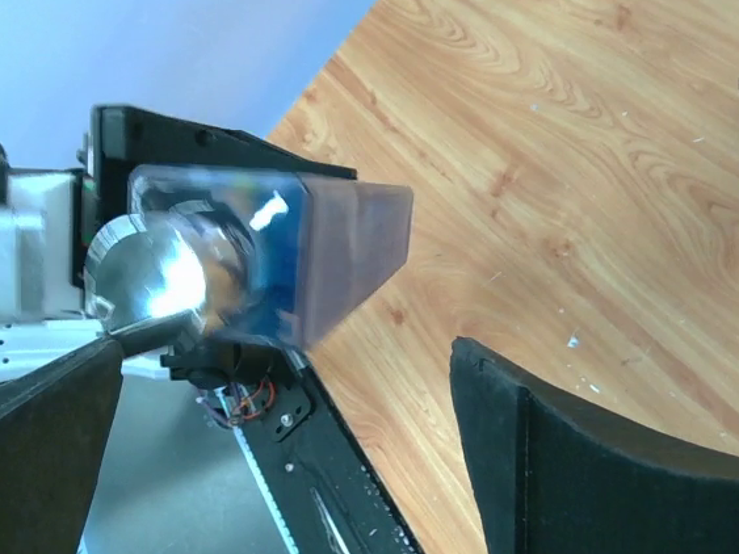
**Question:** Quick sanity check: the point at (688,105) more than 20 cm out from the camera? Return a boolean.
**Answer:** True

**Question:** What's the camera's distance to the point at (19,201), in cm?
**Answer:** 18.0 cm

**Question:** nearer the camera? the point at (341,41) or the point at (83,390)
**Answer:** The point at (83,390)

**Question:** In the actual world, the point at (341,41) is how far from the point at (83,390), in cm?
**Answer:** 77.3 cm

